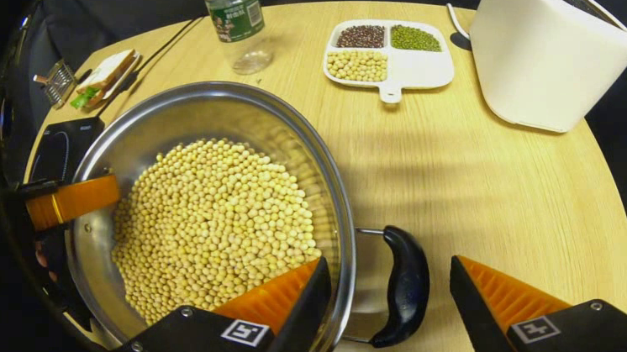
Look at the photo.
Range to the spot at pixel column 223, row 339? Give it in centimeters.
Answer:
6.9 cm
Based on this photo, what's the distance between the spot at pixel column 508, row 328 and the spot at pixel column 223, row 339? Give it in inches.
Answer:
3.7 in
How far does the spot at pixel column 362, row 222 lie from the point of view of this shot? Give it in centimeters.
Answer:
22.6 cm
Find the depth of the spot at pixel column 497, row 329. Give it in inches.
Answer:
2.6 in
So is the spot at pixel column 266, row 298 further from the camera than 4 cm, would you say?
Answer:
yes
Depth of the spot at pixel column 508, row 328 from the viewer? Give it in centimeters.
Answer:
6.1 cm
